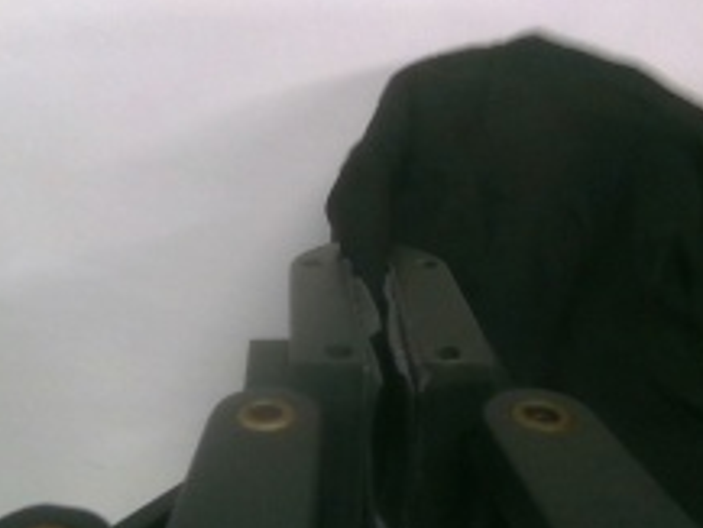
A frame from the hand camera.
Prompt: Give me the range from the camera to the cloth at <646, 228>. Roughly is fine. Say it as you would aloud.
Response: eight inches

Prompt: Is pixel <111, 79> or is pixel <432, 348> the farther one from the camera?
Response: pixel <111, 79>

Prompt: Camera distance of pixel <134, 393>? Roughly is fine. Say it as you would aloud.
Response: five inches

